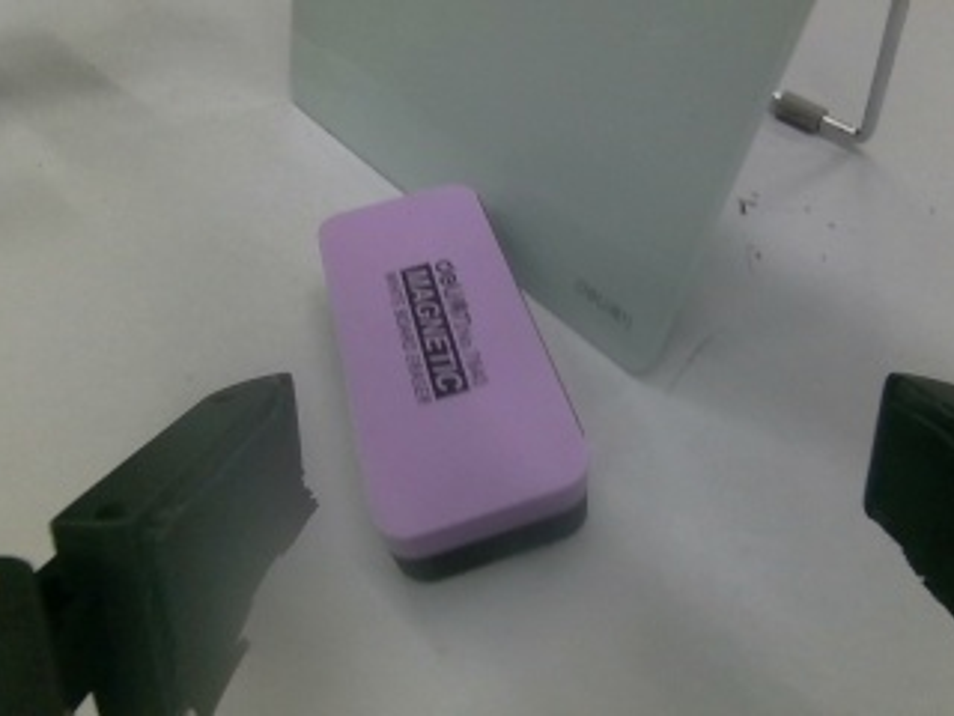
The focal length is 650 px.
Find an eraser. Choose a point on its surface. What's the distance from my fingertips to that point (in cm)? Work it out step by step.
Where the fingertips would meet: at (574, 395), depth ≈ 11.2 cm
Eraser: at (475, 457), depth ≈ 14.5 cm
Ahead = object depth - fingertip depth = 14.5 - 11.2 = 3.3 cm
Right of the fingertips ≈ -2.0 cm
Down from the fingertips ≈ 1.6 cm
Distance = √(ahead² + right² + down²) = √(3.3² + (-2.0)² + 1.6²) = 4.2 cm
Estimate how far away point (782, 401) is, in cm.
18.2
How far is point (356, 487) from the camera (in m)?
0.17
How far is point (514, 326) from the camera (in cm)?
16.8
